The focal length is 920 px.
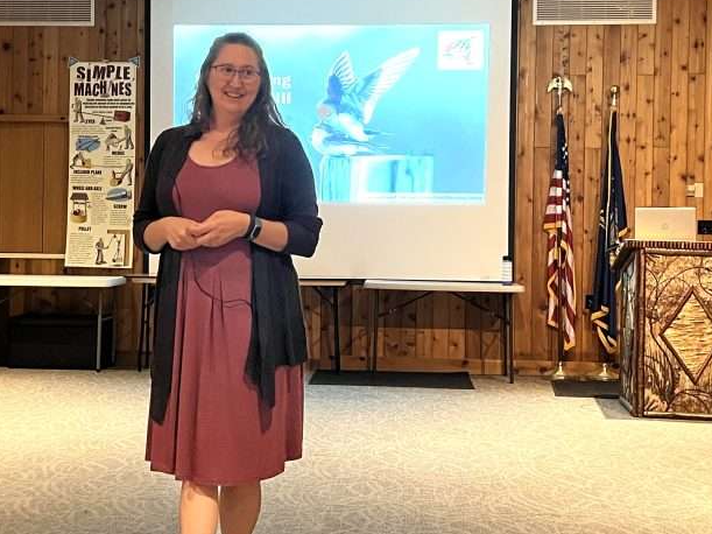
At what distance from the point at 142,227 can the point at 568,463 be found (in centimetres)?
264

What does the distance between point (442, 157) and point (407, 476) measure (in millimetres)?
3310

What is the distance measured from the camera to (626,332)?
5468 mm

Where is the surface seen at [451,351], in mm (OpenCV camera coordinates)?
(700, 620, 6872)

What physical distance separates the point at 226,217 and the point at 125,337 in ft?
16.7

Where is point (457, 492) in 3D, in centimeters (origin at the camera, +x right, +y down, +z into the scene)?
(39, 88, 368)

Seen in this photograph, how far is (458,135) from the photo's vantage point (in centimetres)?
671

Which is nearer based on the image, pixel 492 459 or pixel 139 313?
pixel 492 459

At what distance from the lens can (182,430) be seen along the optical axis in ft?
7.02

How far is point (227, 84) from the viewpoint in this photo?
2186mm

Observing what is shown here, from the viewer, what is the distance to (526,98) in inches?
265

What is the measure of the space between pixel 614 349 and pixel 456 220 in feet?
4.70

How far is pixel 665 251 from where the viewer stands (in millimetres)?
5086

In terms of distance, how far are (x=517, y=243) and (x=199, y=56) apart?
2738 mm

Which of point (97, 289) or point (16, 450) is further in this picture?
point (97, 289)

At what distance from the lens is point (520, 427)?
16.4 feet

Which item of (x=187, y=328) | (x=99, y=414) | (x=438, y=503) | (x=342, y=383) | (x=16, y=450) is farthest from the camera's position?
(x=342, y=383)

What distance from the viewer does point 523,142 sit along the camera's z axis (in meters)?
6.76

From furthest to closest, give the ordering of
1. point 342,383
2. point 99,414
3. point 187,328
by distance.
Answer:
point 342,383
point 99,414
point 187,328

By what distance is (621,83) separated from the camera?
675 cm

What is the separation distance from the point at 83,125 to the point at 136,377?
199 cm

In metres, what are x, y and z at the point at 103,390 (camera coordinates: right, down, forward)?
(-1.61, 0.78, 5.81)

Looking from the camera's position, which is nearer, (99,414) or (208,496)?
(208,496)
